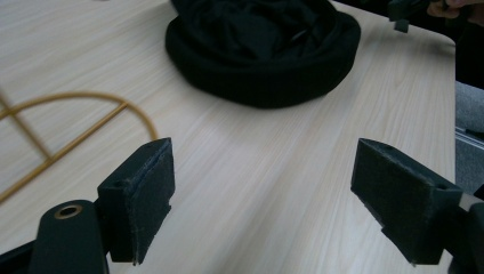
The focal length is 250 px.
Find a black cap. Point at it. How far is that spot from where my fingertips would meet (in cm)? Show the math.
Where the fingertips would meet: pixel (263, 153), depth ≈ 11.4 cm
Black cap: pixel (268, 51), depth ≈ 26.3 cm
Ahead = object depth − fingertip depth = 26.3 − 11.4 = 14.9 cm
Right of the fingertips ≈ 1.9 cm
Down from the fingertips ≈ -9.8 cm
Straight-line distance = √(ahead² + right² + down²) = √(14.9² + 1.9² + (-9.8)²) = 17.9 cm
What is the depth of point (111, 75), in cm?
27.0
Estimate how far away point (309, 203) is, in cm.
19.5
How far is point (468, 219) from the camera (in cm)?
6.1
